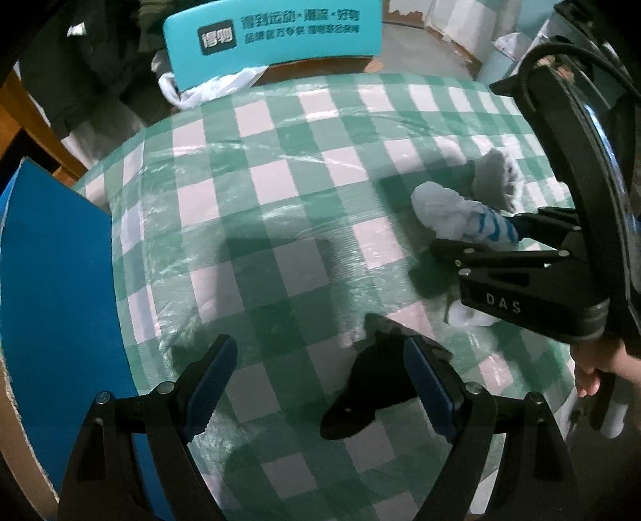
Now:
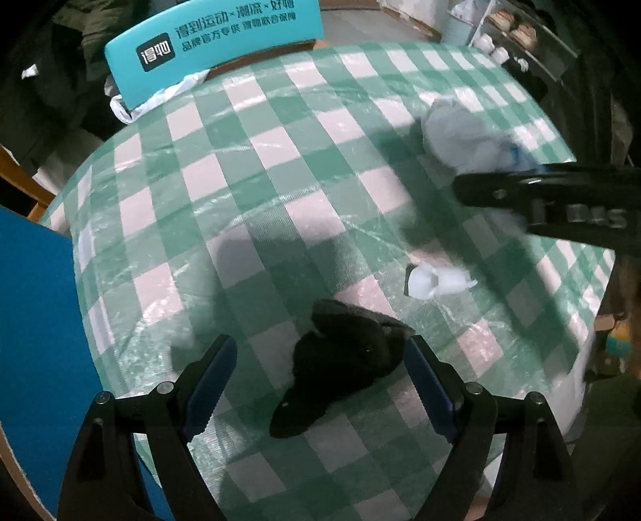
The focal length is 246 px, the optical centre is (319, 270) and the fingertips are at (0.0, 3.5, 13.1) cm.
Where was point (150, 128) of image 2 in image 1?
[215, 117]
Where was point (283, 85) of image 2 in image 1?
[355, 105]
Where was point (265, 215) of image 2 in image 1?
[333, 232]
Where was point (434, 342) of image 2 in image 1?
[460, 365]
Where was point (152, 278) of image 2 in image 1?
[212, 275]
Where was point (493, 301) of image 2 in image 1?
[511, 337]
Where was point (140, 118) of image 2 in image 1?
[200, 103]
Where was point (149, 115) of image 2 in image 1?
[215, 103]
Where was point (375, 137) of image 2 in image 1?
[433, 174]
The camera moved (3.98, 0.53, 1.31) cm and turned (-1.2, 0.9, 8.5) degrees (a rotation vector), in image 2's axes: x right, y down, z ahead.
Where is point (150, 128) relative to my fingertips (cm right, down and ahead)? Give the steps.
In image 1: (215, 117)
Lens distortion: too large to triangulate
Estimated depth ≈ 15.6 cm
Right of the camera ≈ -15.4 cm
Down from the camera ≈ -12.9 cm
Offset = (right, down, depth) - fingertips = (-15.4, -12.9, 15.6) - (0.0, 3.5, 13.1) = (-15.4, -16.4, 2.5) cm
Between the fingers? no
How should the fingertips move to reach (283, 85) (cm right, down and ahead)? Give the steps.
In image 1: (355, 105)
Lens distortion: too large to triangulate
Estimated depth ≈ 17.6 cm
Right of the camera ≈ -3.2 cm
Down from the camera ≈ -16.8 cm
Offset = (right, down, depth) - fingertips = (-3.2, -16.8, 17.6) - (0.0, 3.5, 13.1) = (-3.2, -20.3, 4.5) cm
Between the fingers? no
